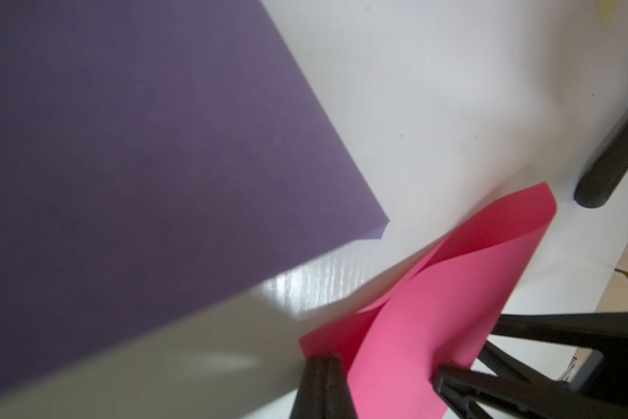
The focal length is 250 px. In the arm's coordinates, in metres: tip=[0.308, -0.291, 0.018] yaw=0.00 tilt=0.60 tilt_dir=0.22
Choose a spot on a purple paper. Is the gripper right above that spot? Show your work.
Purple paper: pixel (162, 175)
Going straight down, the gripper lands at: (315, 358)
Offset right in the image ~ -0.038 m
Offset up in the image ~ 0.071 m
Image right, in the arm's axes = (cos(yaw), sin(yaw)) = (cos(0.00), sin(0.00)) = (1.000, 0.000)
Image up, in the arm's axes = (-sin(yaw), cos(yaw)) = (0.000, 1.000)
Move = offset right * image right + offset up * image up = -0.038 * (1.000, 0.000) + 0.071 * (0.000, 1.000) = (-0.038, 0.071) m
New position = tip + move = (0.308, -0.291) + (-0.038, 0.071) = (0.270, -0.220) m
Length of the move = sqrt((-0.038)**2 + 0.071**2) = 0.081 m
Lined up (within 0.02 m)? 0.081 >= 0.02, so no
